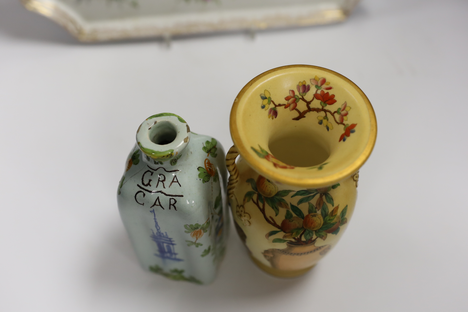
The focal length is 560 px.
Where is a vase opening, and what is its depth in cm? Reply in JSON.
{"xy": [298, 149], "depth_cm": 39.2}
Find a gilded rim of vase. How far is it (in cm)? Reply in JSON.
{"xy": [292, 179], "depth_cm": 31.0}
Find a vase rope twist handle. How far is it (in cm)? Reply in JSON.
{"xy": [232, 171], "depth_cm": 35.5}
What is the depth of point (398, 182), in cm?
47.7
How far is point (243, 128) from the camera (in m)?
0.330
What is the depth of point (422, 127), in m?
0.518
